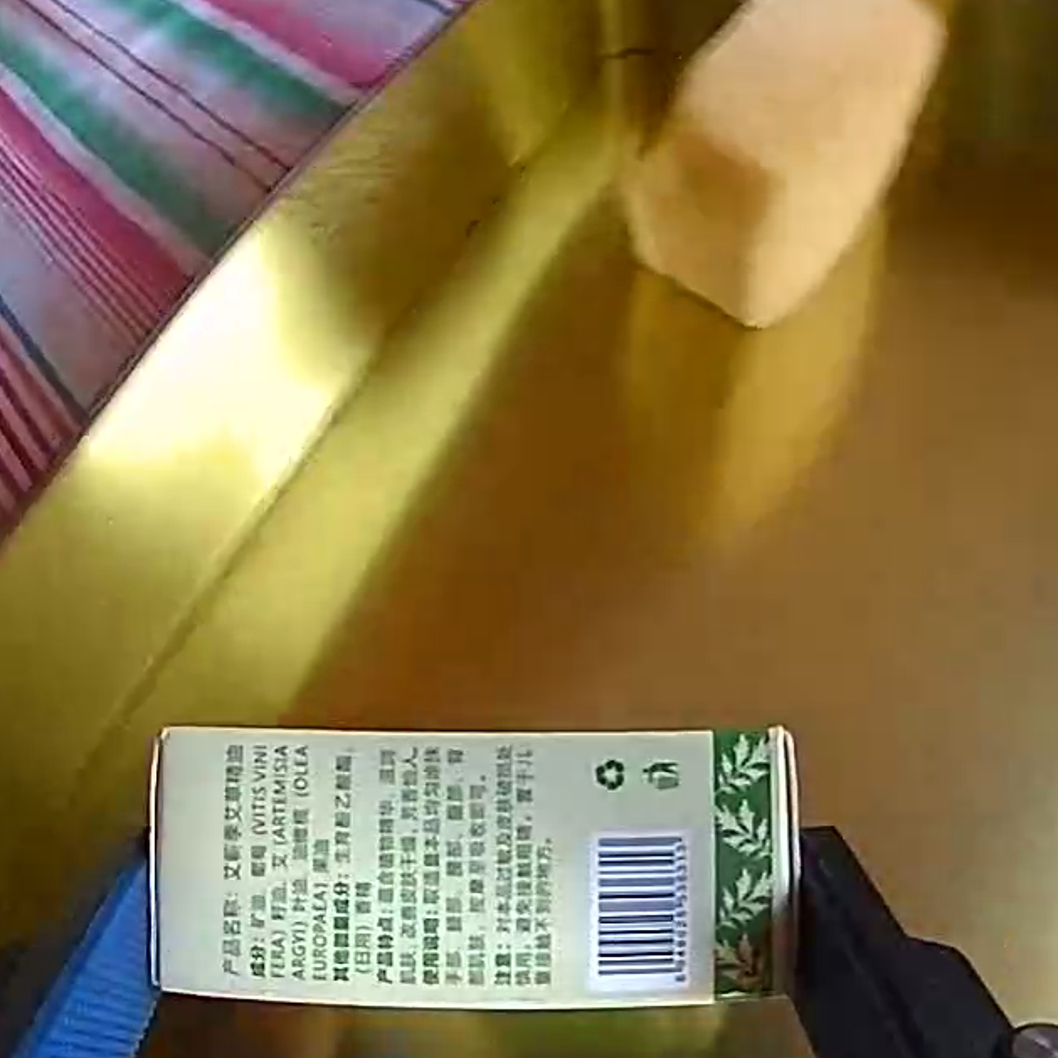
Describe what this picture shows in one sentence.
A gripper with a blue and a black finger holds a pale box with Chinese text and a green leafy band over a shiny gold-coloured surface, with a blurry peach-coloured faceted object and striped fabric further back.

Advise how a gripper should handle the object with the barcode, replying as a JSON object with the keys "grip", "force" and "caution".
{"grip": "hold it by two opposite ends", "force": "gentle but firm", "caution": "avoid crushing the thin cardboard, and keep it level in case there is a bottle inside"}

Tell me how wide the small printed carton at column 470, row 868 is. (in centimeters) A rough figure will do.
about 3 centimetres

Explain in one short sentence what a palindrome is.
A palindrome is a word or phrase that reads the same forwards and backwards.

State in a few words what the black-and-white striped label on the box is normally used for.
Scanning to identify the product

